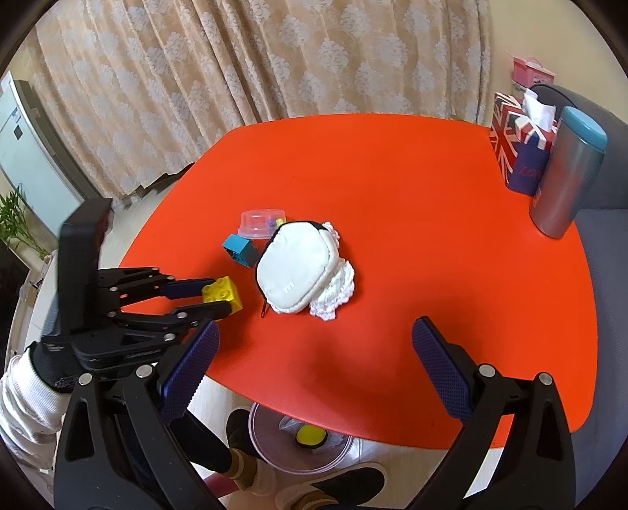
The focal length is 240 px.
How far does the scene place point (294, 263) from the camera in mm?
211

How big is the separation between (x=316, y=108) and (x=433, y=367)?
4.142 feet

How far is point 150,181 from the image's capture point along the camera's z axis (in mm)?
1370

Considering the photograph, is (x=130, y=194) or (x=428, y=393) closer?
(x=428, y=393)

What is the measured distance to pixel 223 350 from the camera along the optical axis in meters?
0.22

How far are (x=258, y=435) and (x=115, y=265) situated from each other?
4.977 ft

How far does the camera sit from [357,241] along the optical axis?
260 mm

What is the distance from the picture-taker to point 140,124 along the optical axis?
1.01 metres

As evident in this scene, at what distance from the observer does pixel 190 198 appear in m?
0.41

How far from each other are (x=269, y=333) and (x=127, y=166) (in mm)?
1782

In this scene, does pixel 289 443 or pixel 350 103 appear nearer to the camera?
pixel 289 443

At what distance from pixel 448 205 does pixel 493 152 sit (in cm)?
18.7

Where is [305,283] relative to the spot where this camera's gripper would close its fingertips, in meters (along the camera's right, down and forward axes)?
(-0.008, -0.012, 0.070)

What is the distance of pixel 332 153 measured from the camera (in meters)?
0.38

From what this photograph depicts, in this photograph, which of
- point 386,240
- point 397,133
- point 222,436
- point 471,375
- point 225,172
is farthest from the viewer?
point 222,436

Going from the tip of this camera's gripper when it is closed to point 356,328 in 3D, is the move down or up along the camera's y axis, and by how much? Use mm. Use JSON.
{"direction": "down", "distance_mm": 30}

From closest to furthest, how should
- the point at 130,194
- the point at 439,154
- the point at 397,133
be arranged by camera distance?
the point at 439,154 → the point at 397,133 → the point at 130,194

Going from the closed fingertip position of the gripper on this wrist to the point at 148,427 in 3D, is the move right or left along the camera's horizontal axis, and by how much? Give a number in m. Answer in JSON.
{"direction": "left", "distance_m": 0.046}

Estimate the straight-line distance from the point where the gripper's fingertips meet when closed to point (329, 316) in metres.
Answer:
0.09

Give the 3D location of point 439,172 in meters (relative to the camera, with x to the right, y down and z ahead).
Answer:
(0.178, -0.115, 0.295)

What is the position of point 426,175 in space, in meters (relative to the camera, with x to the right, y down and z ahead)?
(0.156, -0.109, 0.297)

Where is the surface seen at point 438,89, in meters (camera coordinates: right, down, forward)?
(0.608, -0.806, 0.857)

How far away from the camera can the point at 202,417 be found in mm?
585

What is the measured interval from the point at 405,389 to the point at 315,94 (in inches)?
48.26

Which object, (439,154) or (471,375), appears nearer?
(471,375)

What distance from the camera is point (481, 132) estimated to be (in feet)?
1.10

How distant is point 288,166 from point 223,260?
19.1 centimetres
